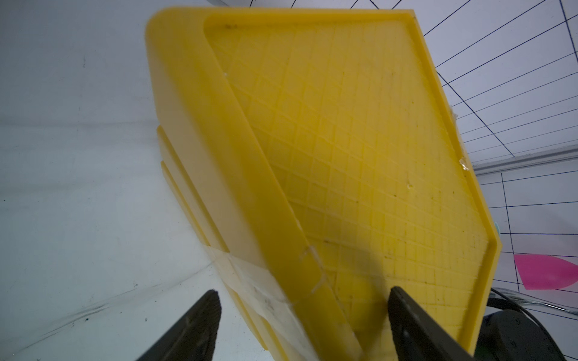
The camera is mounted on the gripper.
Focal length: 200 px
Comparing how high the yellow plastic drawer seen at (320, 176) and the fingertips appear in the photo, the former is higher.
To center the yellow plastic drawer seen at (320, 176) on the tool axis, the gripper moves 0.9 cm right and 5.0 cm up.
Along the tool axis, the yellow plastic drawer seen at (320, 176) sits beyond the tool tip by 1.6 cm.
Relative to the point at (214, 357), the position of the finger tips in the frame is higher.
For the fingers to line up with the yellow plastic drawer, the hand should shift 0.9 cm right.
